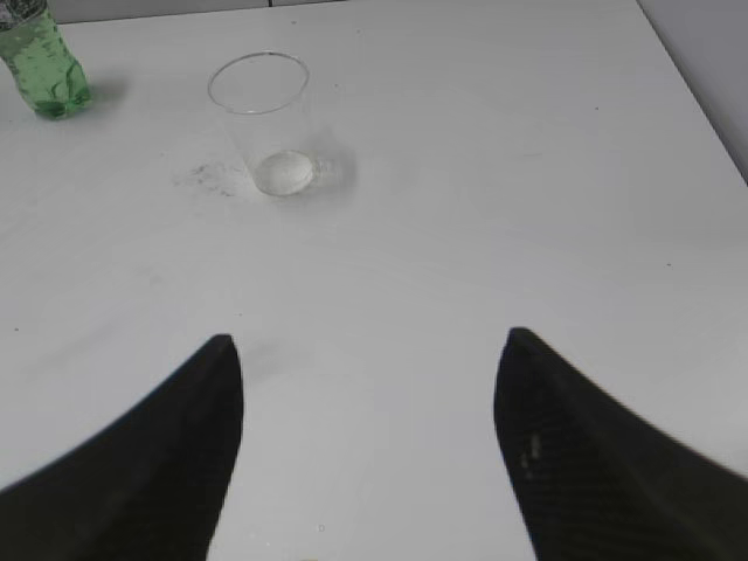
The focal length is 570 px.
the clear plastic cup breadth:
6.0 cm.
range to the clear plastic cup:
45.5 cm.
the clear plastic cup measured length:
10.8 cm.
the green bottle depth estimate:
52.1 cm.
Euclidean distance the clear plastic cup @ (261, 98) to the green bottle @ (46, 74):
22.0 cm.
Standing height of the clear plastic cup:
8.8 cm.
